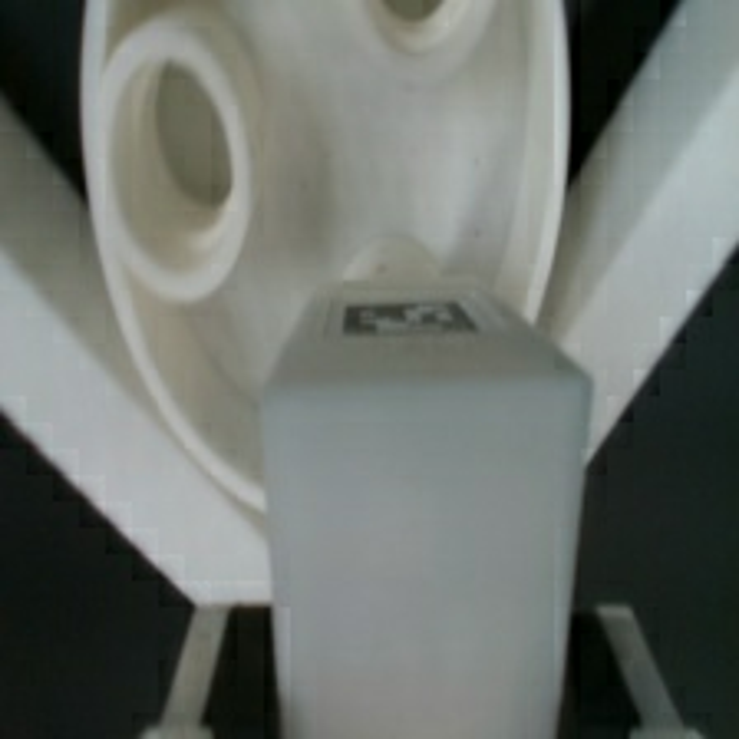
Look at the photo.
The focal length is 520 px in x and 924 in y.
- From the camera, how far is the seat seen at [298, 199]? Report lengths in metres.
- 0.131m
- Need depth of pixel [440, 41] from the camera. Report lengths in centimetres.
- 12.0cm
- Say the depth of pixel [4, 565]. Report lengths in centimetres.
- 16.8cm
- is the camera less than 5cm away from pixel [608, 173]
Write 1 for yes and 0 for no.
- 0
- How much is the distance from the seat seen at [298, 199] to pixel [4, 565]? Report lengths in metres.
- 0.122m
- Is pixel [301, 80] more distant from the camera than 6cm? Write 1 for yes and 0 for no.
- 1
